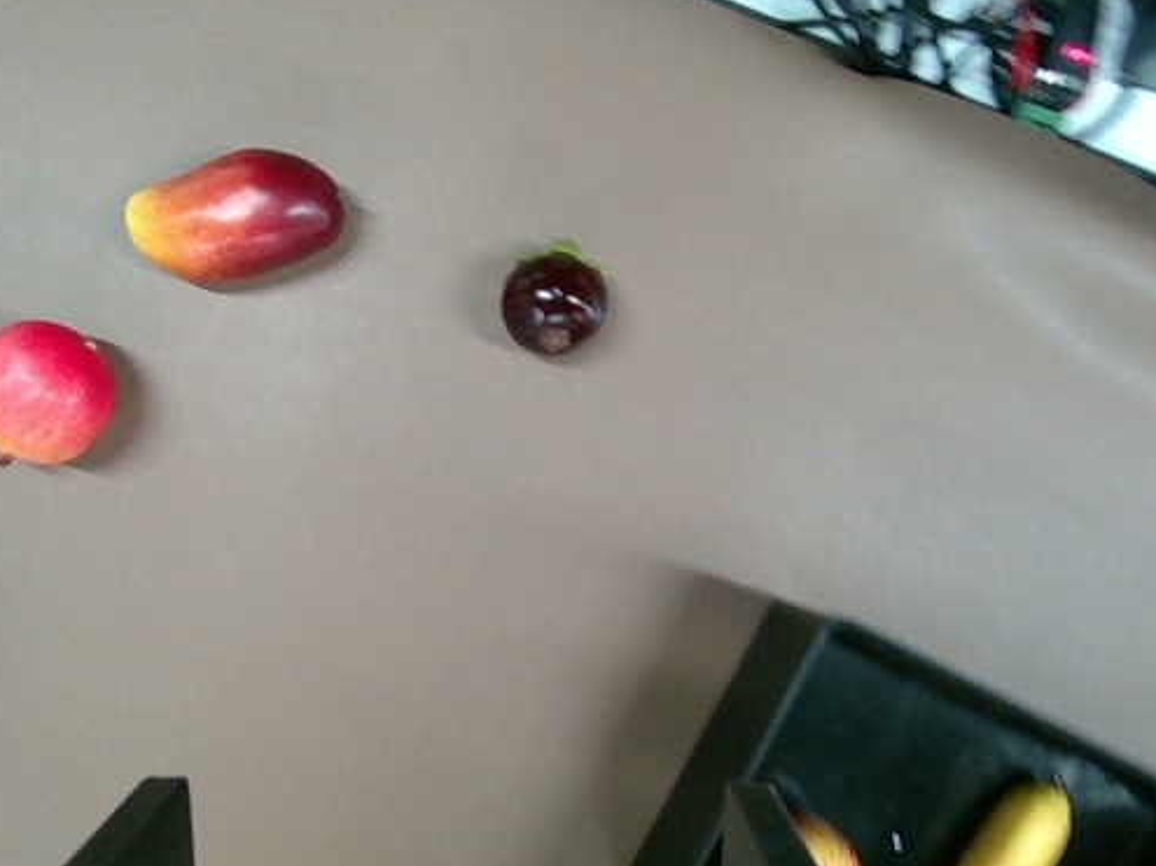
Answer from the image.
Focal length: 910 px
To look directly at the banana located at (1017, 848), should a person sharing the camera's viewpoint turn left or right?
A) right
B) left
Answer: A) right
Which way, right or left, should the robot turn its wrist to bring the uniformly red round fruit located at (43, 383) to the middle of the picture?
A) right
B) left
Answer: B) left
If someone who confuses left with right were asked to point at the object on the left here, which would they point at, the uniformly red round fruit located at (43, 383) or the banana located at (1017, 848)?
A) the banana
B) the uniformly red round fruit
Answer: A) the banana
